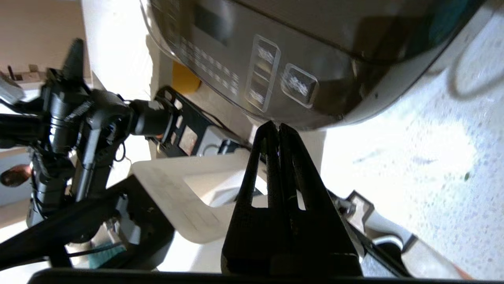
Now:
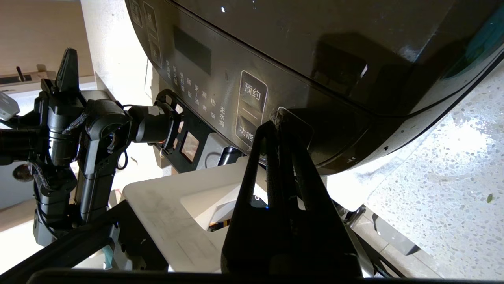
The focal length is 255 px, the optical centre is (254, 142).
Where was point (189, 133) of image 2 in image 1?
[187, 127]
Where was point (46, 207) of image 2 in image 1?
[43, 195]
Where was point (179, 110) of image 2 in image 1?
[179, 106]
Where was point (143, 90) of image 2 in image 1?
[141, 88]
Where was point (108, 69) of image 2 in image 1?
[105, 69]
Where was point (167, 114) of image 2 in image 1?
[166, 109]
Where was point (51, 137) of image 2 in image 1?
[53, 123]
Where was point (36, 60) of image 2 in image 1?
[27, 60]
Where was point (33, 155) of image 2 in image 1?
[34, 141]
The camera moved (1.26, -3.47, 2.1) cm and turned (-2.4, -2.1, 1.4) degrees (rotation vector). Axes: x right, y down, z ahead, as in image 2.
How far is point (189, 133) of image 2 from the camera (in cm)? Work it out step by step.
Match in image 1: (187, 127)
Lens distortion: small
Corrected for the turn = (187, 127) rotated by (2.4, 2.1, -1.4) degrees = (196, 118)
Disparity in y = 118 - 133 = -15 px
Pixels from centre = 118 - 142 = -24 px
Depth = (focal length · move down - pixels from centre · move ahead) / disparity = (255 · (-3.47) - (-24) · 2.1) / (-15) = (-884.85 - (-50.4)) / (-15) = -834.45 / (-15) = 55.6 cm
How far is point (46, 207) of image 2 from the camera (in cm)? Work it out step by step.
Match in image 1: (43, 195)
Lens distortion: small
Corrected for the turn = (43, 195) rotated by (2.4, 2.1, -1.4) degrees = (61, 187)
Disparity in y = 187 - 207 = -20 px
Pixels from centre = 187 - 142 = 45 px
Depth = (focal length · move down - pixels from centre · move ahead) / disparity = (255 · (-3.47) - 45 · 2.1) / (-20) = (-884.85 - 94.5) / (-20) = -979.35 / (-20) = 49.0 cm
